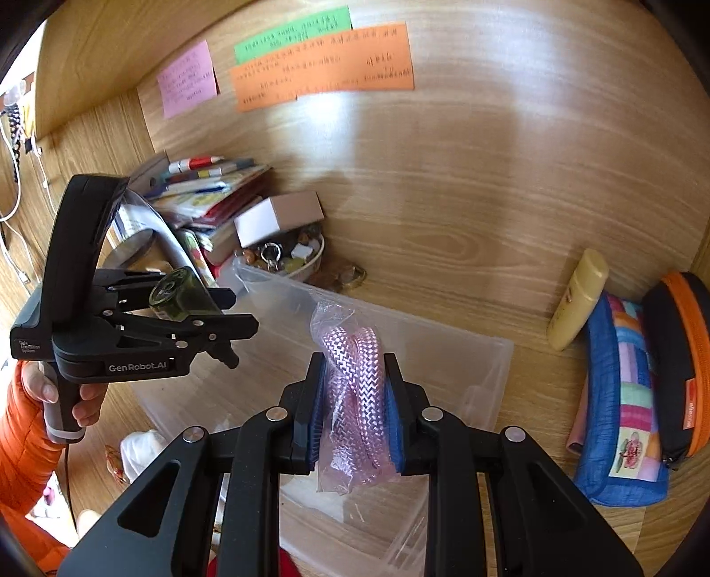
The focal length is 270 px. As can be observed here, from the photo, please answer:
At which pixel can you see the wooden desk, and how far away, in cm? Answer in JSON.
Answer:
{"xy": [443, 212], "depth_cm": 24.2}

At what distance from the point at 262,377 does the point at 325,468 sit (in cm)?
17.4

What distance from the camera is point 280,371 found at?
0.250 m

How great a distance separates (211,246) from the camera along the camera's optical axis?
271mm

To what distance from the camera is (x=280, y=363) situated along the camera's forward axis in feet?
0.842

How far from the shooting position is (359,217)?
0.292 metres

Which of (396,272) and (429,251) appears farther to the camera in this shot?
(396,272)

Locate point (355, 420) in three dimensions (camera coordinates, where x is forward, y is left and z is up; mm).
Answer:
(91, -2, -45)

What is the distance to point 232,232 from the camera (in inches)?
11.38

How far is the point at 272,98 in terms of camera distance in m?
0.229

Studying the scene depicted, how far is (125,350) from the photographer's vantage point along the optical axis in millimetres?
100

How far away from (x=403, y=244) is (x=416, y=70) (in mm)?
179

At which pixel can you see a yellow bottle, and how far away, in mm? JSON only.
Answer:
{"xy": [577, 297], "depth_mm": 174}

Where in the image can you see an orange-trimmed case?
[683, 364]

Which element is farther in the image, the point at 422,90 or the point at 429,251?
the point at 429,251

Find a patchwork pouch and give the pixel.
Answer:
(621, 399)

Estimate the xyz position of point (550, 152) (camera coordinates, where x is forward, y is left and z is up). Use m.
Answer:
(0.154, -0.160, 0.115)

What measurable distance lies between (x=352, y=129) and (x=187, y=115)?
0.882 ft

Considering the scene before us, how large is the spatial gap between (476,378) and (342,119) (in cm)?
25.4

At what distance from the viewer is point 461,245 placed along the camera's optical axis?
0.254 meters
